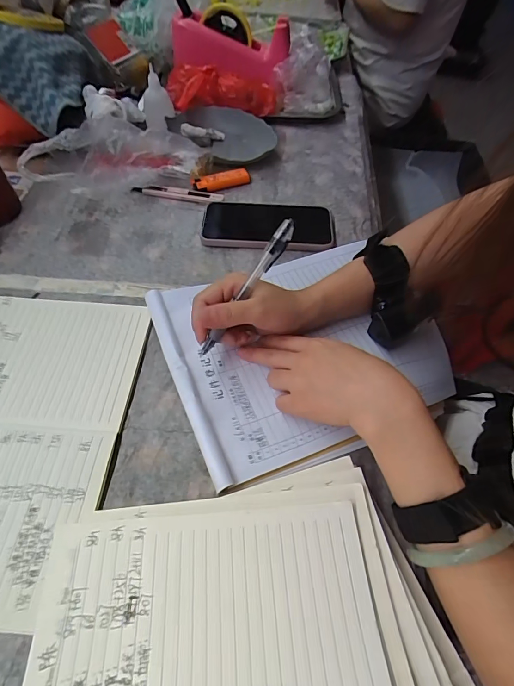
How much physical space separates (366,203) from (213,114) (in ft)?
0.93

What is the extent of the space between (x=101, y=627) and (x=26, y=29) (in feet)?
2.27

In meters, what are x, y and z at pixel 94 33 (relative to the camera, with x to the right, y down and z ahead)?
(-0.259, -0.491, 0.583)

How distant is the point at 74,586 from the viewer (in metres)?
0.22

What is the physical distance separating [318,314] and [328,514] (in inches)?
6.71

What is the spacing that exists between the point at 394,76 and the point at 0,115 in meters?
0.98

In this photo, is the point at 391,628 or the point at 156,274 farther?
the point at 156,274

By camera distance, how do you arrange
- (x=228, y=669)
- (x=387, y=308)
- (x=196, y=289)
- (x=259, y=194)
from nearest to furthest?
1. (x=228, y=669)
2. (x=387, y=308)
3. (x=196, y=289)
4. (x=259, y=194)

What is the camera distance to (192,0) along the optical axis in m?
0.61

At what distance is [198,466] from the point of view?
305 mm

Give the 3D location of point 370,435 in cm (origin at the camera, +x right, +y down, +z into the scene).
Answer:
(7.5, 6.2, 24.4)

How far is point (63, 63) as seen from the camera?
52.5 cm

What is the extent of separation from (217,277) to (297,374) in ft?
0.58

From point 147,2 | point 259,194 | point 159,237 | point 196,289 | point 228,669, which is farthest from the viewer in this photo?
point 147,2

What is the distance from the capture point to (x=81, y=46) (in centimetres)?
57.0

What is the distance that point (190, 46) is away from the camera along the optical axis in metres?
0.61

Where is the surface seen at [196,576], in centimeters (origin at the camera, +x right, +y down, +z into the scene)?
(-3.8, 14.5, 22.8)

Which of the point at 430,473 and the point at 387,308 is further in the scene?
the point at 387,308

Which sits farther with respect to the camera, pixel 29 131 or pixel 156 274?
pixel 29 131

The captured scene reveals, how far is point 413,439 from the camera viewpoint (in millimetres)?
233

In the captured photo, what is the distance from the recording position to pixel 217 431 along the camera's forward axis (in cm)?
30.9

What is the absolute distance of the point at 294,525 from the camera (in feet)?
0.80

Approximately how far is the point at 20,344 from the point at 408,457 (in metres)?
0.36
